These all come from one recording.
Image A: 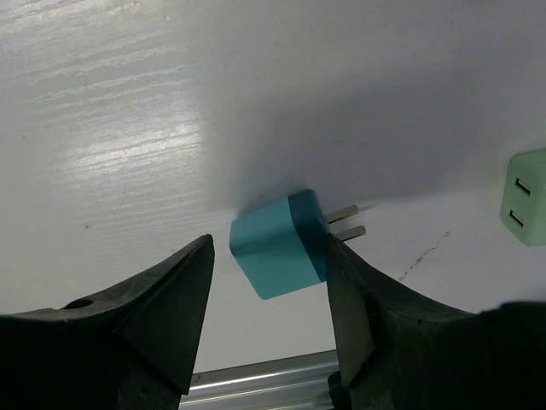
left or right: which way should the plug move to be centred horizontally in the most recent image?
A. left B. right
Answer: A
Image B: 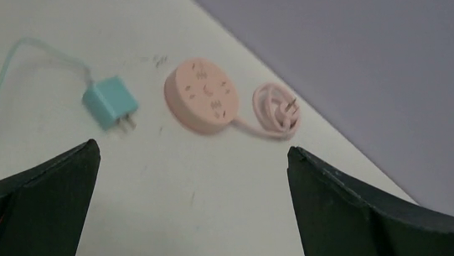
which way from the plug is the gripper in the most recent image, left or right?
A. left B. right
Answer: B
